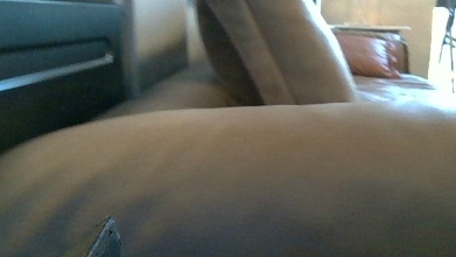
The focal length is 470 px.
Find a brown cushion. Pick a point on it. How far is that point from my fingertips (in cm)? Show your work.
Where the fingertips would meet: pixel (300, 224), depth ≈ 10.0 cm
Brown cushion: pixel (275, 53), depth ≈ 59.2 cm
Ahead = object depth - fingertip depth = 59.2 - 10.0 = 49.2 cm
Right of the fingertips ≈ 0.7 cm
Down from the fingertips ≈ -10.8 cm
Straight-line distance = √(ahead² + right² + down²) = √(49.2² + 0.7² + (-10.8)²) = 50.4 cm
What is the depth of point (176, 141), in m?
0.320
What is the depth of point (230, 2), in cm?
57.8
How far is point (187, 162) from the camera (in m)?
0.306
